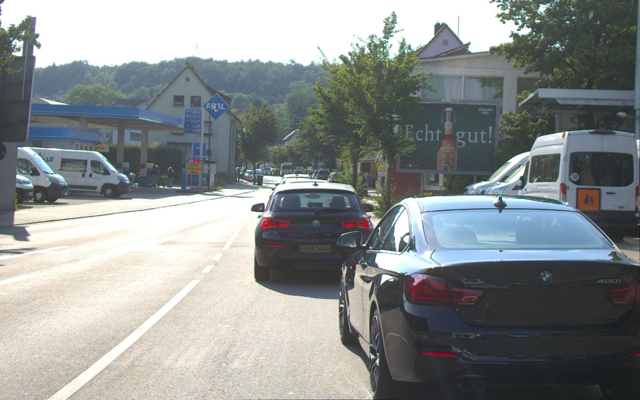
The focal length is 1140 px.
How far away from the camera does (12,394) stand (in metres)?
7.92

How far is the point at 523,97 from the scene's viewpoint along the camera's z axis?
162 feet

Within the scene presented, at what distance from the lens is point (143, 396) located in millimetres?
7974

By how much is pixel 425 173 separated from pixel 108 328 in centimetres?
3918

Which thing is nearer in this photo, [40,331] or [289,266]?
[40,331]

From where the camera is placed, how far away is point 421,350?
642 centimetres

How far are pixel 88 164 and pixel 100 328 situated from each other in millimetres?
51201

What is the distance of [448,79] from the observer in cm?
4969

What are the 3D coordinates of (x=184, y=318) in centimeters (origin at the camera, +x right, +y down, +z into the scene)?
(-142, 130, 1214)

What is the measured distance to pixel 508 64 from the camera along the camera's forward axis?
49.3 m

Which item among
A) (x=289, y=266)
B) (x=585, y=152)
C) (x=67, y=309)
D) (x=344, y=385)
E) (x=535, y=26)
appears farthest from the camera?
(x=535, y=26)

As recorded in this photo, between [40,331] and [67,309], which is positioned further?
[67,309]

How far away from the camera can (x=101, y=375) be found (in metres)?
8.72

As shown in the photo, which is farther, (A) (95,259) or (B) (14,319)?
(A) (95,259)

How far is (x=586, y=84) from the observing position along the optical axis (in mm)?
42498

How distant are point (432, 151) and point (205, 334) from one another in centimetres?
3320

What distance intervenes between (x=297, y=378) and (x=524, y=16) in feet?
128

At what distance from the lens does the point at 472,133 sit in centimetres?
4344

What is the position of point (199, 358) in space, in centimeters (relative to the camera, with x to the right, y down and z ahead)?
(-99, 135, 957)

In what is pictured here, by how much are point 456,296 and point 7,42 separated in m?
25.6

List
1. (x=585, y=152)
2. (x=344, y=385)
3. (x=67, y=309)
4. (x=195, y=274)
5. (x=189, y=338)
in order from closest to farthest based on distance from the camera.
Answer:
(x=344, y=385), (x=189, y=338), (x=67, y=309), (x=195, y=274), (x=585, y=152)

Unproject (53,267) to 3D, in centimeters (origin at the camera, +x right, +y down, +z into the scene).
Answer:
(-426, 115, 1841)

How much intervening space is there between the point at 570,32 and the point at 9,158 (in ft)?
65.9
